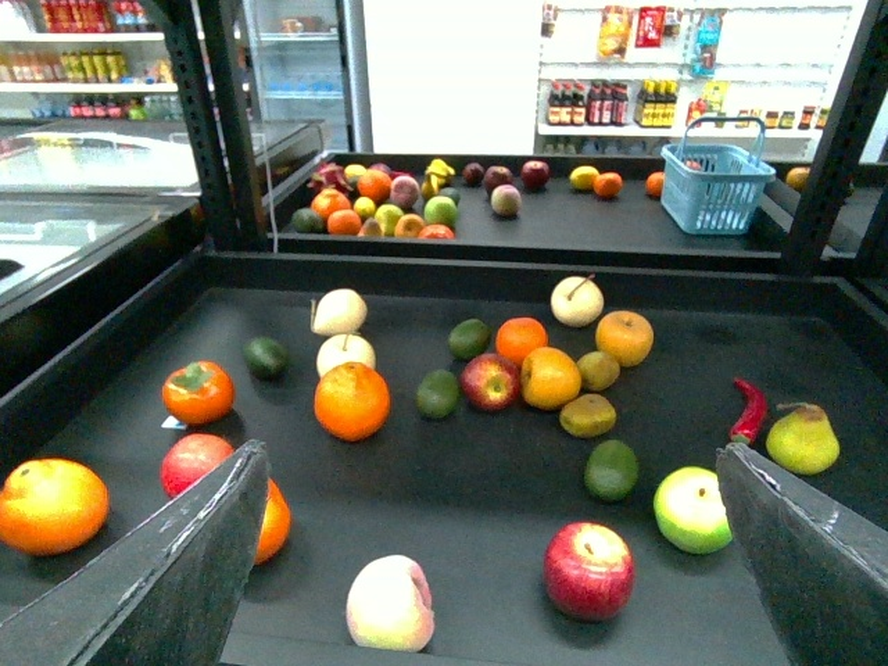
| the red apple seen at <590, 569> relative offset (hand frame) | 122 mm to the right; 353 mm down; 247 mm forward |
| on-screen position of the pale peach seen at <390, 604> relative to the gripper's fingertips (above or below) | Below |
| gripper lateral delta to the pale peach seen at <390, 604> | 54 mm to the left |
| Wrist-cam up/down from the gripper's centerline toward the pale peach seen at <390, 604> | Down |
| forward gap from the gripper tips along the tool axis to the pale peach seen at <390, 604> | 212 mm |
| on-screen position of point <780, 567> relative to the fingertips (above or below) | Below |
